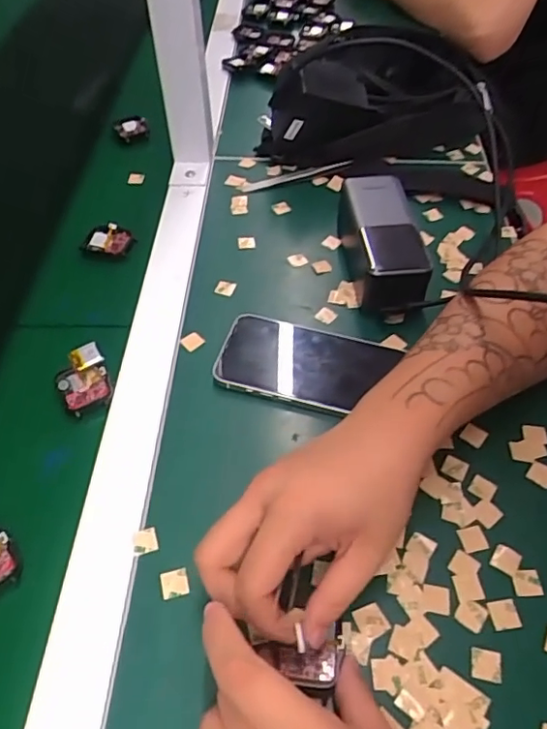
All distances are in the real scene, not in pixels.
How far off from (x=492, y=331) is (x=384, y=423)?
105 mm

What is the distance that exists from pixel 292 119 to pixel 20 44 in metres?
0.948

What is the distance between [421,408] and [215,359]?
0.183m

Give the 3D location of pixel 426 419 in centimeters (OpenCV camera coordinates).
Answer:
(8.8, 3.2, 32.6)

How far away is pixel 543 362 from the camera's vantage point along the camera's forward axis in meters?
0.382

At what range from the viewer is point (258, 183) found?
1.969ft

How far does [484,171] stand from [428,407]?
1.265 feet

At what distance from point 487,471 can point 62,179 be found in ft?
4.298

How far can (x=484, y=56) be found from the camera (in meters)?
0.815

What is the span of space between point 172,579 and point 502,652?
0.635 ft

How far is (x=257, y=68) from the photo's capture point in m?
0.758

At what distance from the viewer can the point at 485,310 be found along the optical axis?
382 mm

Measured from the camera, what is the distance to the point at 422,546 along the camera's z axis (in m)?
0.354

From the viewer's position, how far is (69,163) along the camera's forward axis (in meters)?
1.362

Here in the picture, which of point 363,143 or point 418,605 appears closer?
point 418,605

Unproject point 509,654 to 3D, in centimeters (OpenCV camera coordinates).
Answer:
(13.2, 16.3, 31.5)

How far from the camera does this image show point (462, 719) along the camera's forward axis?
29.4 cm

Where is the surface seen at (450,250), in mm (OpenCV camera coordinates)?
(167, -108, 533)

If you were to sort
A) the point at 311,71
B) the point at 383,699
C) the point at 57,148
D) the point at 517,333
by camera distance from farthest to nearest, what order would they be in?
the point at 57,148 > the point at 311,71 > the point at 517,333 > the point at 383,699

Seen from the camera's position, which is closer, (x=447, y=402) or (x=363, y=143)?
(x=447, y=402)

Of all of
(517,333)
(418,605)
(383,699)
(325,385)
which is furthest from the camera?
(325,385)

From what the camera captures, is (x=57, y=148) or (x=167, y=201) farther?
(x=57, y=148)

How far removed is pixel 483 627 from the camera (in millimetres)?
324
